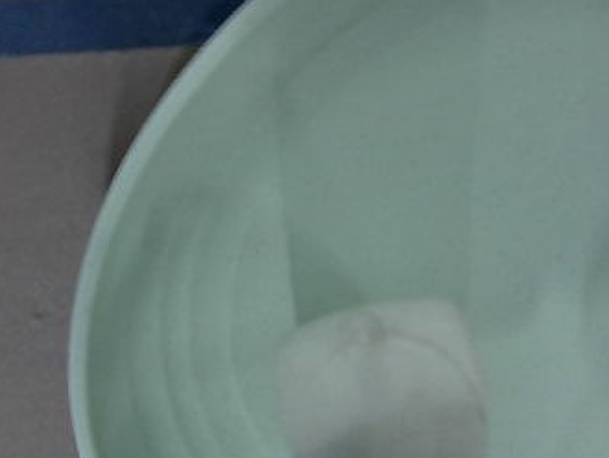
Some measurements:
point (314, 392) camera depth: 15.3 centimetres
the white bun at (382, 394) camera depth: 14.9 centimetres
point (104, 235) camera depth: 15.4 centimetres
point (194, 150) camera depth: 15.7 centimetres
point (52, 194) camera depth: 17.2 centimetres
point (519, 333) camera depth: 19.1 centimetres
